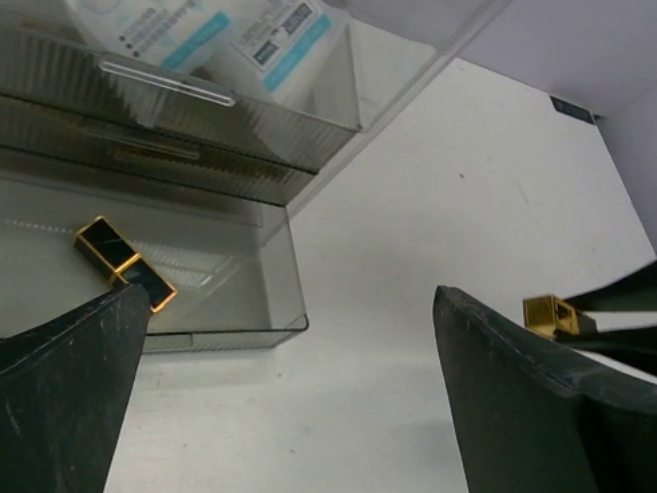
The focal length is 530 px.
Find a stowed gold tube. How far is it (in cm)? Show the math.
Position in the image: (125, 264)
Endpoints: (83, 227), (164, 307)
Size in the image = √((164 − 83)² + (307 − 227)²) = 114 px
True size ≈ 7.7 cm
Distance = focal length × true size ÷ size in the image = 530 × 7.7 ÷ 114 = 35.8 cm
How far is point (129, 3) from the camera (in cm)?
28.0
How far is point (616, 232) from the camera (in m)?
0.762
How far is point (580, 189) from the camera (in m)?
0.763
